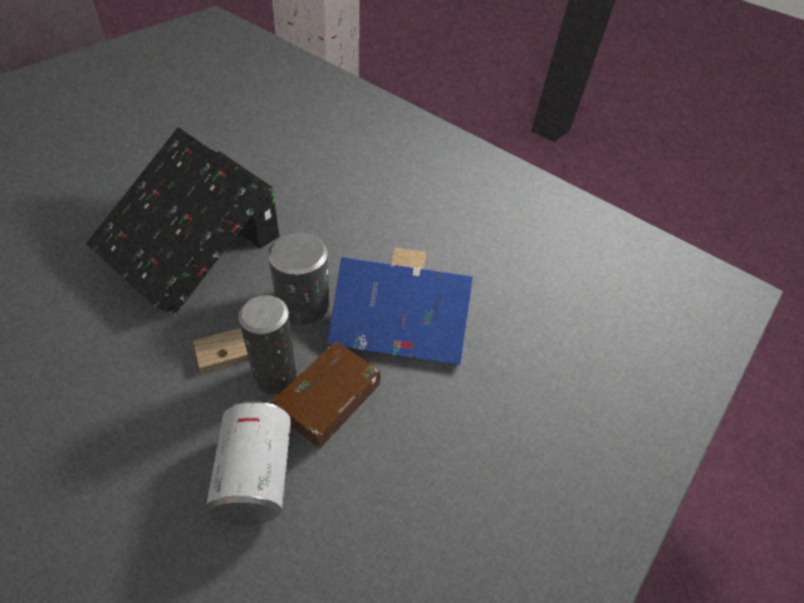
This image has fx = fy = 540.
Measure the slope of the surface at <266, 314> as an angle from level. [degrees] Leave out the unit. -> 0
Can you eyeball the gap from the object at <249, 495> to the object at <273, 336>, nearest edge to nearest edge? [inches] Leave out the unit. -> 1.8
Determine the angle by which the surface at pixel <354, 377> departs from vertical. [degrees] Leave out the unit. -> 90
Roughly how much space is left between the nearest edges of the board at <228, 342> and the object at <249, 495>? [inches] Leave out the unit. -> 3.7
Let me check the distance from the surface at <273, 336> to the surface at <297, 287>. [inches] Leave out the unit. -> 4.5
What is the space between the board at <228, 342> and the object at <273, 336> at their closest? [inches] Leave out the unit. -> 0.5
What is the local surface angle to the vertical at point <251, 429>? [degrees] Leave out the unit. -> 85
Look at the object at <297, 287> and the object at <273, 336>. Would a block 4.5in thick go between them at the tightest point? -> no
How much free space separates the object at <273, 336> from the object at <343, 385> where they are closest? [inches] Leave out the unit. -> 0.4
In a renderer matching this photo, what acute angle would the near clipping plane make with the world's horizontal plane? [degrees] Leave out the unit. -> 40
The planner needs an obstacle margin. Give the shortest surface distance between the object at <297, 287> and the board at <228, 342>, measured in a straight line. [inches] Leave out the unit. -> 1.8
